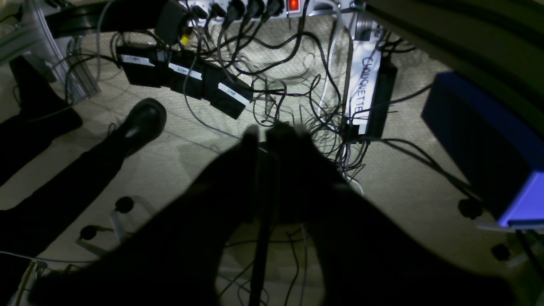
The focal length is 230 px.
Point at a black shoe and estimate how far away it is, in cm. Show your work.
Location: (142, 121)
Endpoints: (123, 136), (164, 108)
Span in the image = sqrt((164 - 123)**2 + (136 - 108)**2) = 50 px
True span ~ 16.3 cm
Depth = focal length * true span / span in the image = 230 * 16.3 / 50 = 75.0 cm
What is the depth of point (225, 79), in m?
0.61
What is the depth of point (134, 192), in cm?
105.9
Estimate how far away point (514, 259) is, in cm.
102.5
